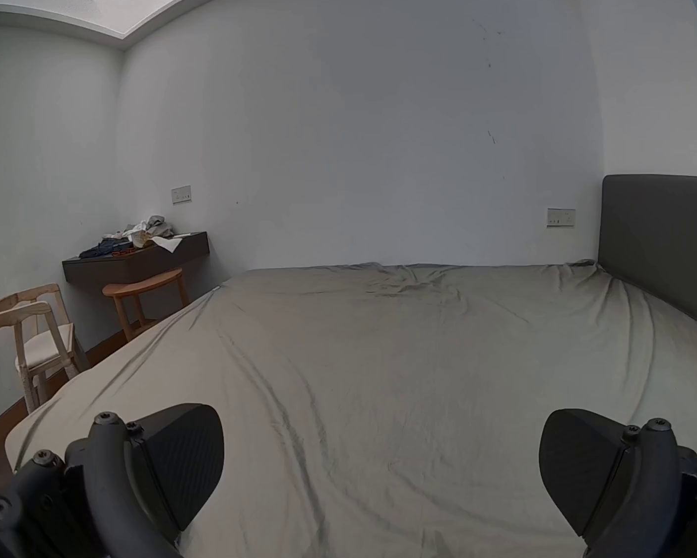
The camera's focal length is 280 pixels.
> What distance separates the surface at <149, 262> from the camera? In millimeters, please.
1183 millimeters
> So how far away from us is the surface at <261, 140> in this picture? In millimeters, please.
1372 millimeters
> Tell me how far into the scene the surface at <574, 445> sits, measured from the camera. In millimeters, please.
56 millimeters
